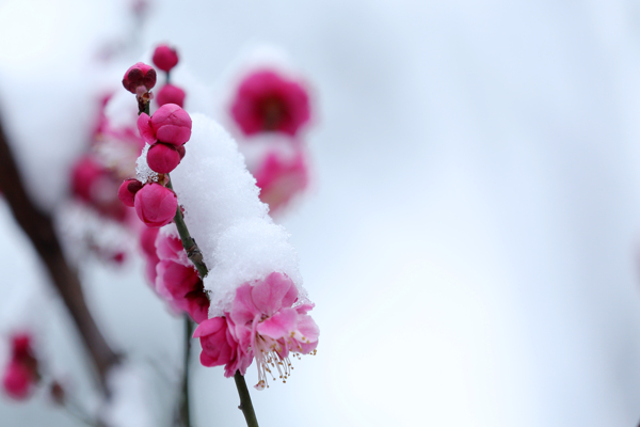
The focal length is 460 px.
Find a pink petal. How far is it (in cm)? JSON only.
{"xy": [271, 293], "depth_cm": 12.4}
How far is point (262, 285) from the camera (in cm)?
12.3
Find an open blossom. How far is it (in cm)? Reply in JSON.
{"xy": [260, 330], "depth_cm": 12.0}
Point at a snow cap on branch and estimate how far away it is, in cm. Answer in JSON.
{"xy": [229, 217], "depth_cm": 14.1}
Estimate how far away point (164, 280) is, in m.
0.145
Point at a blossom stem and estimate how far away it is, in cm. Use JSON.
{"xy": [189, 241], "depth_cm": 12.5}
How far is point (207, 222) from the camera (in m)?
0.141
